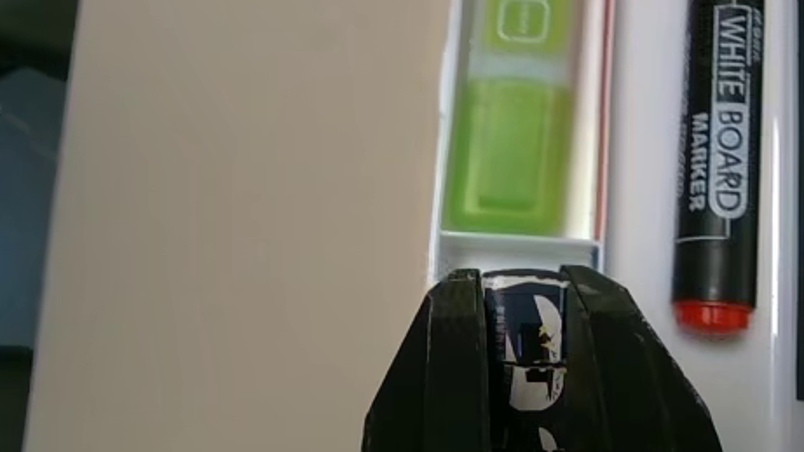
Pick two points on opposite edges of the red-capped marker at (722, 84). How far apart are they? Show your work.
Real span ≈ 1.6 cm
Edge pixels: (685, 83), (760, 85)
Span in pixels = √((760 - 685)² + (85 - 83)²) = 75 px
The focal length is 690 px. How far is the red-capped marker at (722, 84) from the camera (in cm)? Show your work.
Depth = focal length × real span / span in pixels = 690 × 1.6 / 75 = 14.7 cm
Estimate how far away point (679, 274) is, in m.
0.15
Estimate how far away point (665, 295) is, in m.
0.16
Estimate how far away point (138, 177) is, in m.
0.17
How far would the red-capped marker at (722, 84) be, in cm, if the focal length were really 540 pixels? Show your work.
Depth = focal length × real span / span in pixels = 540 × 1.6 / 75 = 11.5 cm
